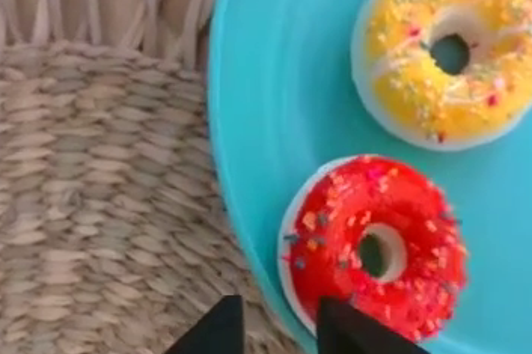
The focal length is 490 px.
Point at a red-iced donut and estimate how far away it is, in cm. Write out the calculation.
Pixel: (368, 196)
Edge pixels: (281, 238), (464, 254)
Span in pixels = sqrt((464 - 281)^2 + (254 - 238)^2) = 184 px
Physical span: about 4.4 cm
Distance = focal length * physical span / span in pixels = 490 * 4.4 / 184 = 11.7 cm
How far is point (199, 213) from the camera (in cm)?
15.1
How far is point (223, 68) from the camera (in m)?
0.120
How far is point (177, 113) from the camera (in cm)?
14.9
